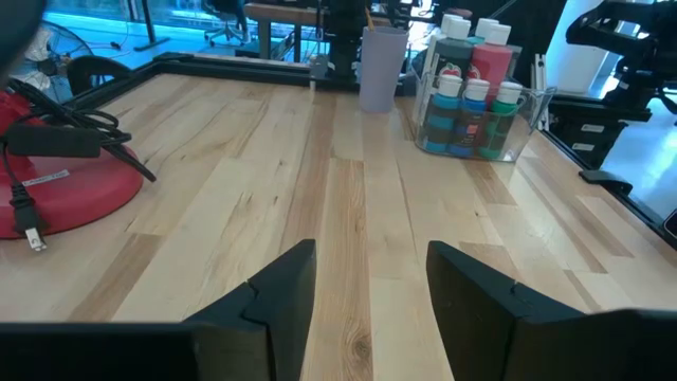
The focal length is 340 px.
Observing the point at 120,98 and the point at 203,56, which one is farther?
the point at 203,56

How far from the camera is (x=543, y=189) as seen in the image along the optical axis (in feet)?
1.40

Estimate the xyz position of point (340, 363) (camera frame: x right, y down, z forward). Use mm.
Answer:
(0, 109, 218)

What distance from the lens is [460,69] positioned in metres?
0.45

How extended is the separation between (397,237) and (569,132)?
0.61m

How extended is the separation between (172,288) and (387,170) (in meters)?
0.28

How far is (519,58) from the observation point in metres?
0.66

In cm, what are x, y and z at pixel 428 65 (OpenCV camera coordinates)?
(12.3, -17.9, 47.5)

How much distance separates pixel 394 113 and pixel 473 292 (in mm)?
562

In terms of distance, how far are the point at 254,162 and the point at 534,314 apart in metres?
0.39

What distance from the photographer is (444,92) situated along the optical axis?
17.50 inches

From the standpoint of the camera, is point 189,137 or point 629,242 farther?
point 189,137

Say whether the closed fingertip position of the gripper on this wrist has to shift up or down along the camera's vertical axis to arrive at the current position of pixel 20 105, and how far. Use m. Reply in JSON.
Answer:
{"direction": "up", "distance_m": 0.093}

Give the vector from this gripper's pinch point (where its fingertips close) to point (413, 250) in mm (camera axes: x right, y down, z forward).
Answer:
(56, 33, 203)

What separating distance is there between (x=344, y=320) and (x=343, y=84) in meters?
0.53

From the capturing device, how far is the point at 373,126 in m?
0.55

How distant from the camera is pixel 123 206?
327mm

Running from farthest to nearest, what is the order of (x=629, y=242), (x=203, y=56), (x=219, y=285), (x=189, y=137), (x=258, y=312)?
(x=203, y=56) → (x=189, y=137) → (x=629, y=242) → (x=219, y=285) → (x=258, y=312)

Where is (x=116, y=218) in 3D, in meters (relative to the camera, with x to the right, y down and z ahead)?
(-0.206, 0.023, 0.313)

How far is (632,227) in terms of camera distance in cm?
37.6

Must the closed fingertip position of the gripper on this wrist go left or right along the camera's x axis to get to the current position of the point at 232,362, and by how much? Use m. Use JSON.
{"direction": "left", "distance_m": 0.024}

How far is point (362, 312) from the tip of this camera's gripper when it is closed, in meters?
0.16

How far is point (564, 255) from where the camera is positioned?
326mm

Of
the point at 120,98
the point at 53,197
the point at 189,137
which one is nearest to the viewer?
the point at 53,197

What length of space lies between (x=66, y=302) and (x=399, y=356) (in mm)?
233

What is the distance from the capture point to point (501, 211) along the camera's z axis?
379 millimetres

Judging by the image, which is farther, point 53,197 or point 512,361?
point 53,197
